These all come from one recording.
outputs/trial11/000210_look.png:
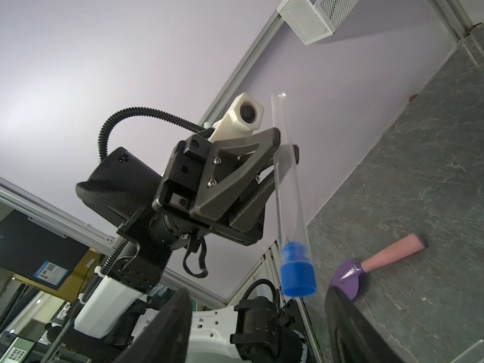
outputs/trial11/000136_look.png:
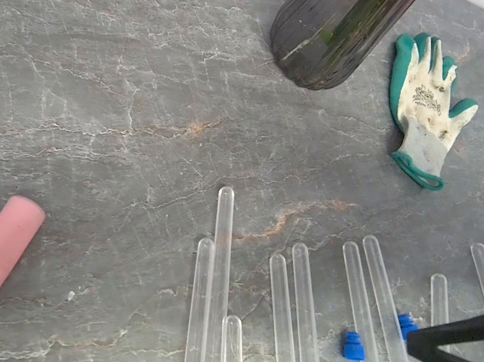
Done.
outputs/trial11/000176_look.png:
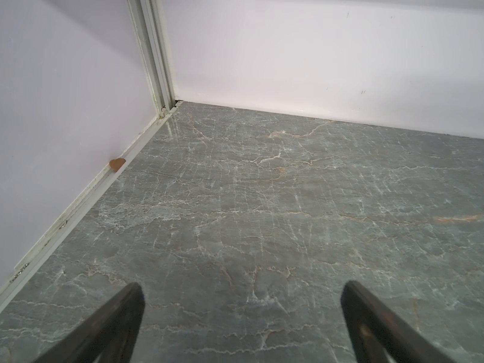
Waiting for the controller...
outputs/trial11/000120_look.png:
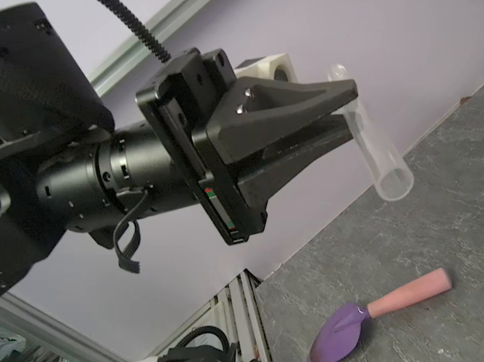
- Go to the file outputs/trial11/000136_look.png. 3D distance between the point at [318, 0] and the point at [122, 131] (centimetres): 22
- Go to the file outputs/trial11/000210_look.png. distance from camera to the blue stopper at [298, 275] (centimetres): 9
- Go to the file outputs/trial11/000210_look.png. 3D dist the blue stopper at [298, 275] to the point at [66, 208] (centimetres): 73
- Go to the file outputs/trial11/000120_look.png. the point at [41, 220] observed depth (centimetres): 24
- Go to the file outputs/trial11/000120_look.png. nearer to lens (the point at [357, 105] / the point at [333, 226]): point at [357, 105]
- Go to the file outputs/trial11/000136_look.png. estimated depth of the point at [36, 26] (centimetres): 27
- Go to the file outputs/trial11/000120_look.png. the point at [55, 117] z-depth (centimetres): 23
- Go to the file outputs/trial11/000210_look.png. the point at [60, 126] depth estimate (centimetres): 57
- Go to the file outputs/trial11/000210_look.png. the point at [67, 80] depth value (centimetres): 53
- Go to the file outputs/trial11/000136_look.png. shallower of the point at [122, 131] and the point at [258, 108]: point at [122, 131]
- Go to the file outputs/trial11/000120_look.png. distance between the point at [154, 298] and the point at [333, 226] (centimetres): 36
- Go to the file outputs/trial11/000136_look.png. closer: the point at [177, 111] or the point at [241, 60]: point at [177, 111]
